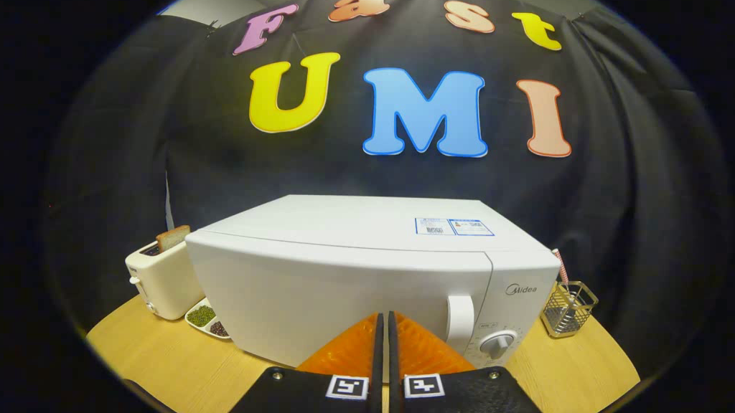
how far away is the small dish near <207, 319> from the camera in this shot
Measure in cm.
34.9
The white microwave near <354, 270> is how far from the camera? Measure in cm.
16.7
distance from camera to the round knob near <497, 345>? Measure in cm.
16.0
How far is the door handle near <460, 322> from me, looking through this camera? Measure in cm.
14.2
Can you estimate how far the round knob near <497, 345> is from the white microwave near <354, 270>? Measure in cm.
16.4
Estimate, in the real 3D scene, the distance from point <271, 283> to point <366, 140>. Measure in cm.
52.7
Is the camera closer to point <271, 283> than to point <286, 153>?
Yep.
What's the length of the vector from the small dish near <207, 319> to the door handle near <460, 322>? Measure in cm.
48.7
